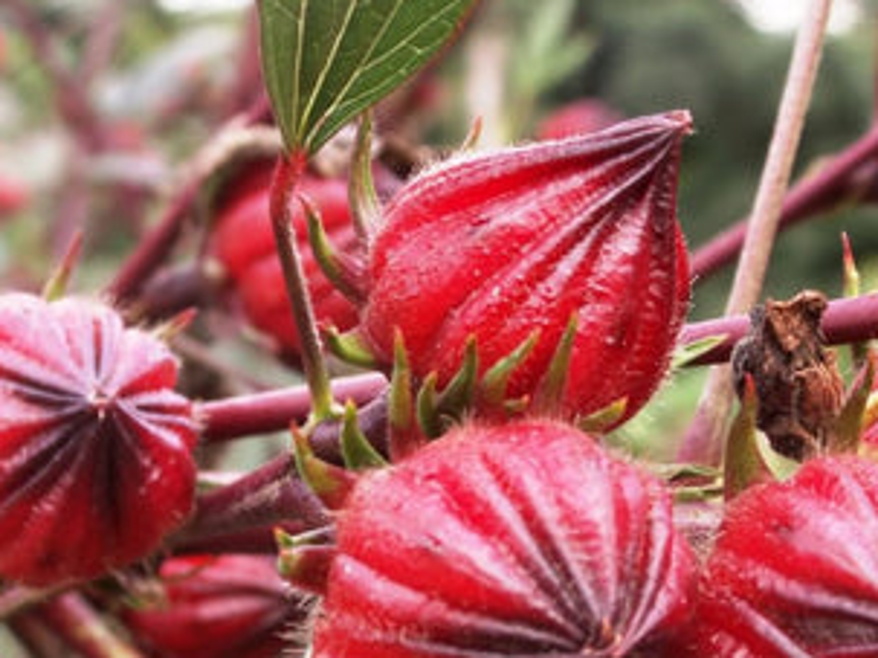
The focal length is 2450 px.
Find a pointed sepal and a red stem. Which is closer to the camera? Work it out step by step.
Pointed sepal: at (743, 447), depth ≈ 20.0 cm
Red stem: at (279, 407), depth ≈ 22.2 cm
Comparison: 20.0 < 22.2
Closer to the camera: pointed sepal
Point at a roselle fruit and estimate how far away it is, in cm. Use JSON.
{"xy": [502, 607], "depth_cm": 18.2}
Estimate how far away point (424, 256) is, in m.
0.200
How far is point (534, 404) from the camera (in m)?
0.194
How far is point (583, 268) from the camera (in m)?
0.196
